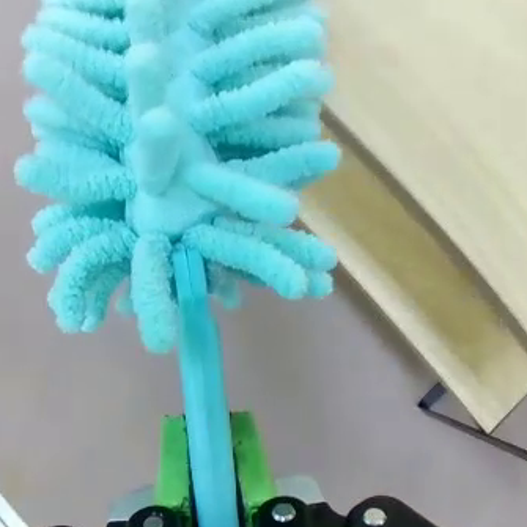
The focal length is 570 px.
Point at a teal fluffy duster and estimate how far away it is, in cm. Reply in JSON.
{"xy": [175, 49], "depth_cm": 14.7}
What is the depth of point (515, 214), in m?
0.180
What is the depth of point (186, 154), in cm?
14.7
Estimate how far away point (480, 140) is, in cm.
18.4
